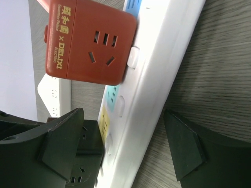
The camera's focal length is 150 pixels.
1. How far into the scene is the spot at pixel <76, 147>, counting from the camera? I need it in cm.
It's roughly 12.9 centimetres from the lens.
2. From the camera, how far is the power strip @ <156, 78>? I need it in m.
Depth: 0.106 metres.
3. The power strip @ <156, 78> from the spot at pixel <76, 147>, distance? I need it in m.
Roughly 0.087 metres in a straight line.
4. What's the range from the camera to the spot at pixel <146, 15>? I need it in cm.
I'd estimate 10.6 centimetres.
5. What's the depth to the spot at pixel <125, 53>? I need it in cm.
The camera is 11.7 centimetres from the spot at pixel <125, 53>.
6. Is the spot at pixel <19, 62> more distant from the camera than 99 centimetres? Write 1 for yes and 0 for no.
0
